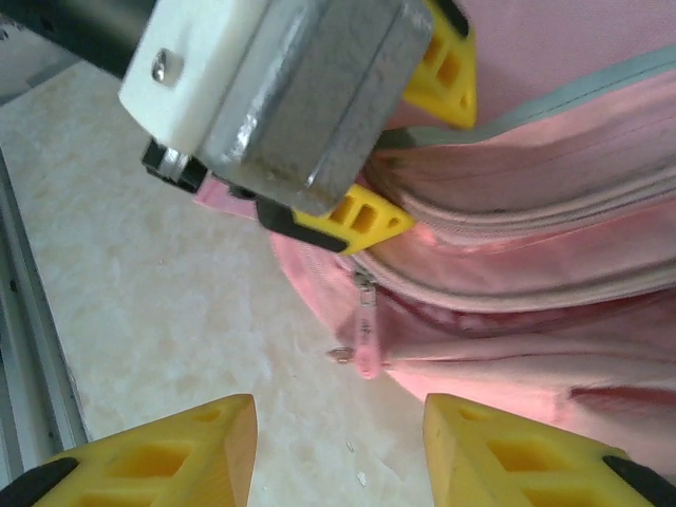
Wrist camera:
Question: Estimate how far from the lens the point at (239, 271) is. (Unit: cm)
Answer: 29 centimeters

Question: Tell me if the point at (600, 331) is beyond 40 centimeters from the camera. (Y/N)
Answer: N

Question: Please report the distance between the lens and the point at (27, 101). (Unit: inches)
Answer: 19 inches

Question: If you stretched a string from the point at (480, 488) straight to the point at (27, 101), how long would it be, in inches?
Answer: 25 inches

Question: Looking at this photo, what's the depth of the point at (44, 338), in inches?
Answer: 12 inches

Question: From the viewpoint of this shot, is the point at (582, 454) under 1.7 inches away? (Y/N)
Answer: N

